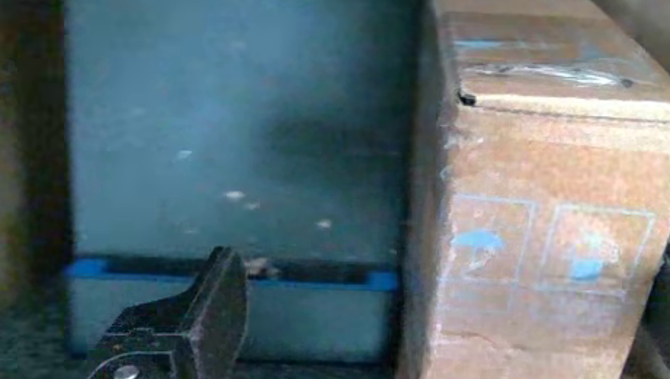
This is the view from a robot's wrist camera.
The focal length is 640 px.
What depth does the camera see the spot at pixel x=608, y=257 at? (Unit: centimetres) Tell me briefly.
Maybe 12.8 centimeters.
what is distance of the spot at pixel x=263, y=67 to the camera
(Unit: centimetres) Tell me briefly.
That's 30.3 centimeters.
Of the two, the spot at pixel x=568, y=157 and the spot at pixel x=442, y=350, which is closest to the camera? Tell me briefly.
I'd say the spot at pixel x=568, y=157.
